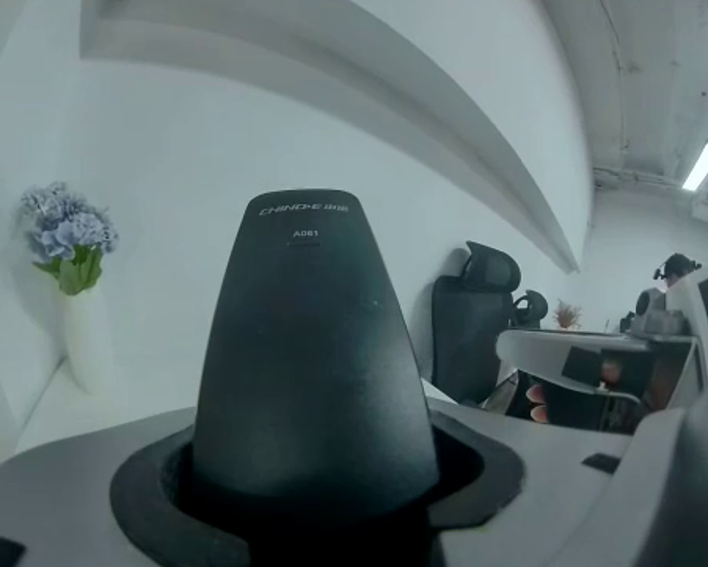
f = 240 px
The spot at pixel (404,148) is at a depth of 22.0 inches.
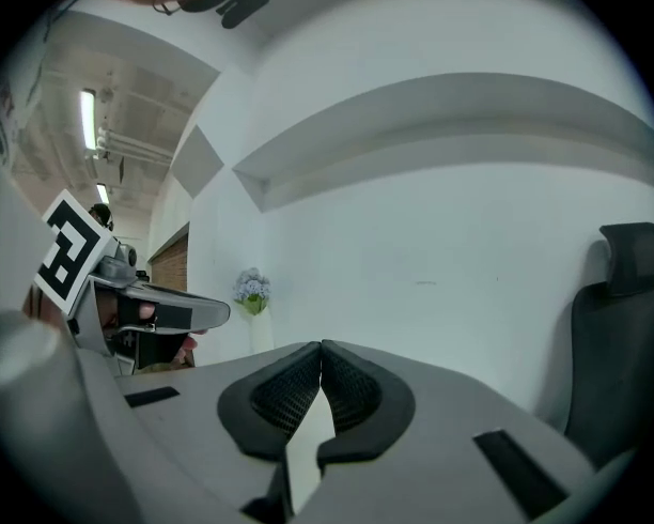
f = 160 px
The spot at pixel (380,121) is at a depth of 12.9 inches.
